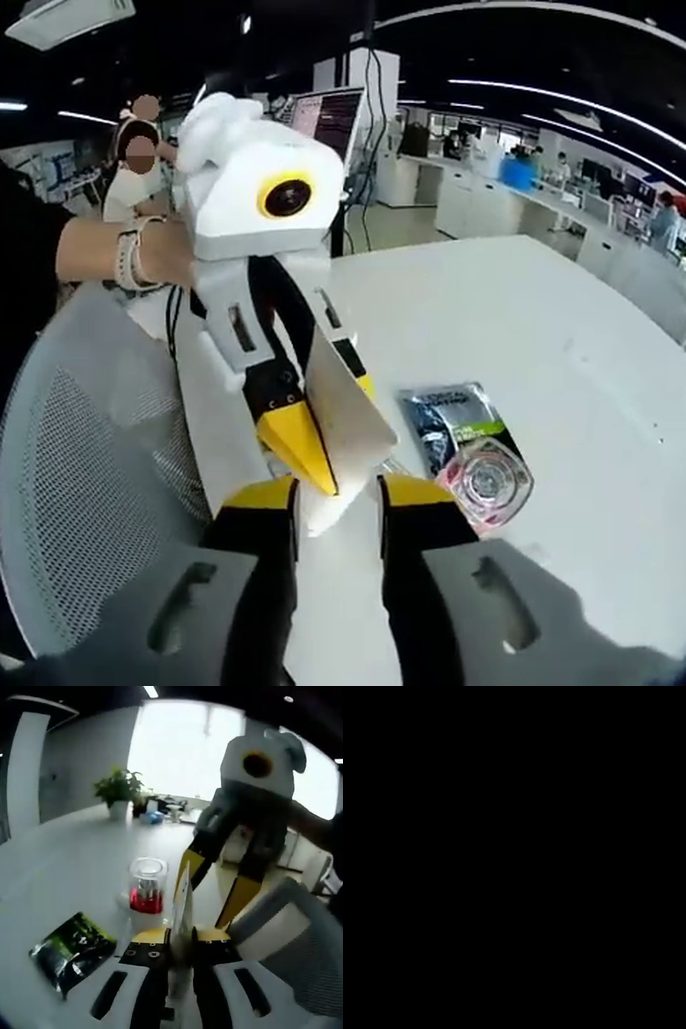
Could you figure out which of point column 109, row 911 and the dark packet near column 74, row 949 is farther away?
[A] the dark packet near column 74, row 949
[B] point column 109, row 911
B
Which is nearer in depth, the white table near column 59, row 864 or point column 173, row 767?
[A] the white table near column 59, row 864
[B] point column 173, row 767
A
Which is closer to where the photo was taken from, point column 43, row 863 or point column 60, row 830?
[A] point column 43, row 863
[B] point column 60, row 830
A
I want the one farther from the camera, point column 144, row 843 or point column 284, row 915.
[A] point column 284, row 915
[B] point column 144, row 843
B
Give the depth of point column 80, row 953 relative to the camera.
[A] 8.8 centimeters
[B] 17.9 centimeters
B
